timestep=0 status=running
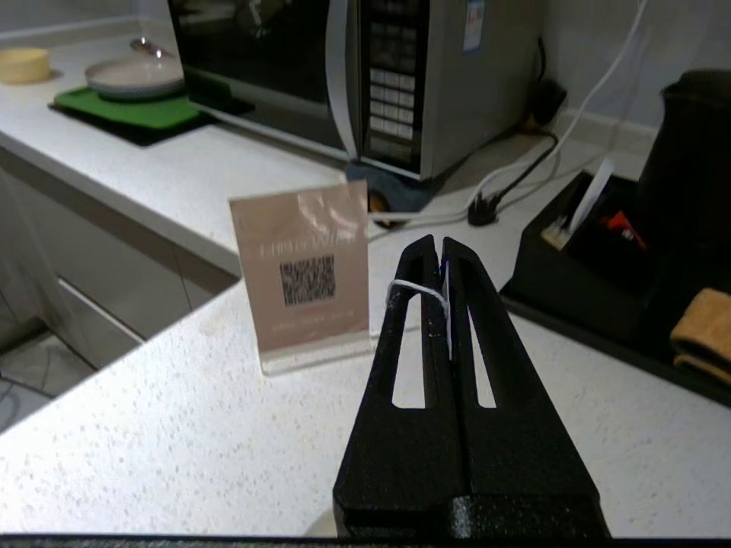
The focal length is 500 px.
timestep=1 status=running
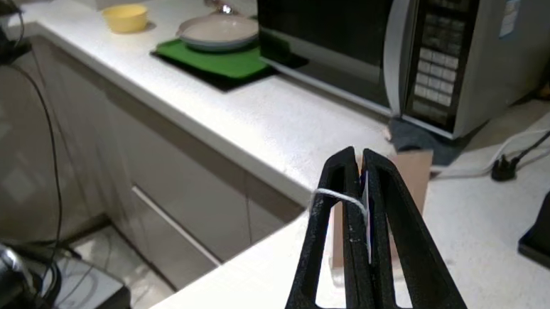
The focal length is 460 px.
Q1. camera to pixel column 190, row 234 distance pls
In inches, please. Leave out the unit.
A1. 47.5

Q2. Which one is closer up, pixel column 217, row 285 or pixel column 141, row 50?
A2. pixel column 217, row 285

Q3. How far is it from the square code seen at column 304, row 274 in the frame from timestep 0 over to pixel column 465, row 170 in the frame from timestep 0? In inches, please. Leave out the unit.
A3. 16.1

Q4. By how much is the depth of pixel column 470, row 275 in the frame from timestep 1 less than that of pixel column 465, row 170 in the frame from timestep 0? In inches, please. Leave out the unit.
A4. 8.4

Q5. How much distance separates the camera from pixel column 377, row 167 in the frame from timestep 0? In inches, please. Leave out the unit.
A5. 26.3

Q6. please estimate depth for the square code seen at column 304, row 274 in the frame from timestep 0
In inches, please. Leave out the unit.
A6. 15.8

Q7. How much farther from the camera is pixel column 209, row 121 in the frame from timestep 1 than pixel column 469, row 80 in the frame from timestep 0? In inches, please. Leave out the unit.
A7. 8.7

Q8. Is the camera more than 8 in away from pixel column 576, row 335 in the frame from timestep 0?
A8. Yes.

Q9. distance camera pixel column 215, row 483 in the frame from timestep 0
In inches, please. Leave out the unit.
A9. 13.8

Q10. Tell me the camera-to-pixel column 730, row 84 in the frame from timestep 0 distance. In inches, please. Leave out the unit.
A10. 18.8

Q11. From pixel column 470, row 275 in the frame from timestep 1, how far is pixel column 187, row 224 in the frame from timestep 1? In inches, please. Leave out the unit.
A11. 31.1

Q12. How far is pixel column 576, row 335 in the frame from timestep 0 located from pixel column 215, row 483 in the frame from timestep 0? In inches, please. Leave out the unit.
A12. 12.9

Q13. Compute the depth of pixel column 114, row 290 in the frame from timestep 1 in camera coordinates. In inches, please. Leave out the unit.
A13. 51.2

